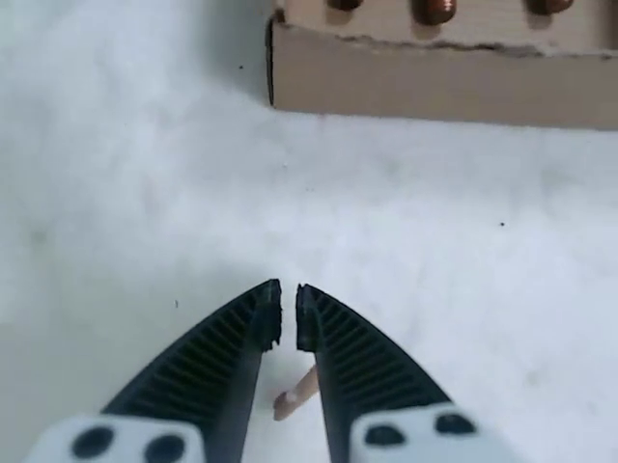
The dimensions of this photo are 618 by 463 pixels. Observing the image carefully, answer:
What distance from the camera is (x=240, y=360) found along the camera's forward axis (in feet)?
0.33

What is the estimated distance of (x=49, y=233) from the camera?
0.579ft

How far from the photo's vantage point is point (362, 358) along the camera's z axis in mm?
101

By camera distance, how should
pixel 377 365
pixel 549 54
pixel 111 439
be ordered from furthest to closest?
1. pixel 549 54
2. pixel 377 365
3. pixel 111 439

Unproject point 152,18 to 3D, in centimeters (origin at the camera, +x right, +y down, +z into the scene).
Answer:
(-7.4, -9.5, 19.5)

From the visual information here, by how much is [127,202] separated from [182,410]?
0.12 metres

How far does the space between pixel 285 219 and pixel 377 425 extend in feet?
0.39

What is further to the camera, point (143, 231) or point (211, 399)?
point (143, 231)

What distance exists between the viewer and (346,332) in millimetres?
112

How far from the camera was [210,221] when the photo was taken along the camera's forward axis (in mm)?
184

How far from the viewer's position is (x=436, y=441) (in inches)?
2.92

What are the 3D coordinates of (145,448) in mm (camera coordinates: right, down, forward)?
(-28, 35, 71)

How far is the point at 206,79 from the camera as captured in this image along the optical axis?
0.635 feet

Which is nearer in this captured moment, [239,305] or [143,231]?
[239,305]

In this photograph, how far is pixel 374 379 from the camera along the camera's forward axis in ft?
0.31

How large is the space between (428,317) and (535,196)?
0.07 metres

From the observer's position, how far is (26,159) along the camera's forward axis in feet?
0.59

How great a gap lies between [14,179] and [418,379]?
0.18m

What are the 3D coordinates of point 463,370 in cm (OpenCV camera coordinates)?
(6.1, 5.9, 18.4)

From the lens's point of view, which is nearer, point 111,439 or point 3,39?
point 111,439

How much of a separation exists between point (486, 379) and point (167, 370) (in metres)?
0.14

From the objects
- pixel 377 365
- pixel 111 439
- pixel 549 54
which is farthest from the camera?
pixel 549 54

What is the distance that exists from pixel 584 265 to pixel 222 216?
0.16 m
